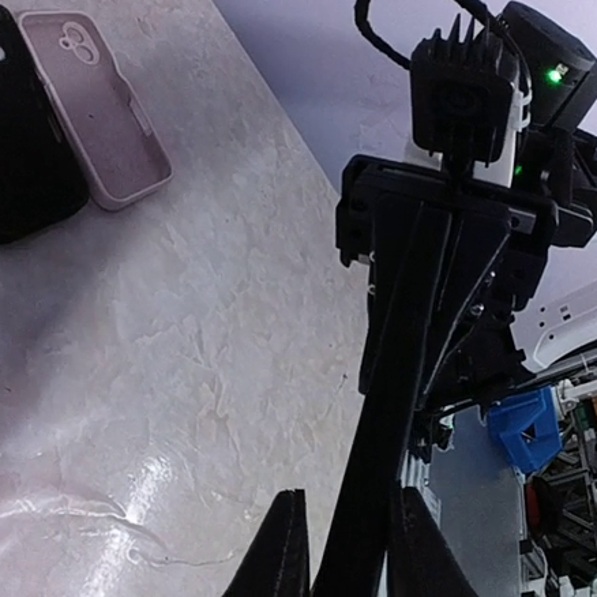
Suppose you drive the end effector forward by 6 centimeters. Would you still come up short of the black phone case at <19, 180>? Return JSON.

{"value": true}

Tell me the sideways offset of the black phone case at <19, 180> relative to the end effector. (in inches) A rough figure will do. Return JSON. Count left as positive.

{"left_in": 7}

